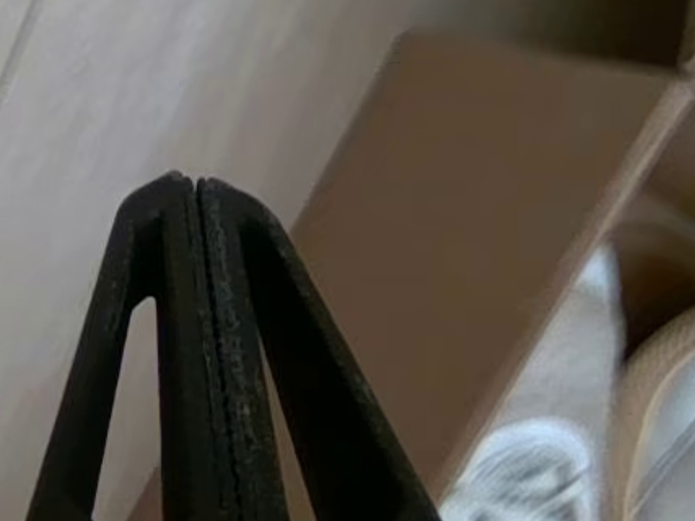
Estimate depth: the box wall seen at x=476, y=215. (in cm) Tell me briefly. 30.6 cm or so.
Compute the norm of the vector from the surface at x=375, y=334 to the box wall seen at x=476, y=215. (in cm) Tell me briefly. Looks like 4.4 cm.
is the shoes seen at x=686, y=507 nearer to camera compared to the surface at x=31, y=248 No
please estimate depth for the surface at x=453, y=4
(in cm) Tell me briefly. I'd say 36.7 cm.
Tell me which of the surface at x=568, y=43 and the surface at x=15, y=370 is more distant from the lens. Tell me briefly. The surface at x=568, y=43 lies farther out.
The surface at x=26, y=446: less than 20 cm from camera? No
